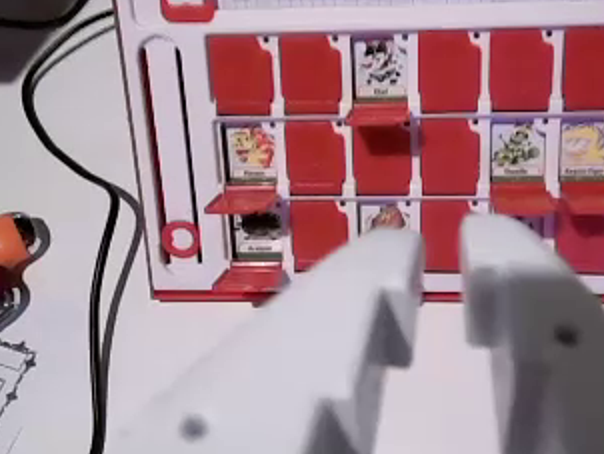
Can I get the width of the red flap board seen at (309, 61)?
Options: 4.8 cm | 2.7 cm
2.7 cm
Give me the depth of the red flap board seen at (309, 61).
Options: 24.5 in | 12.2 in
12.2 in
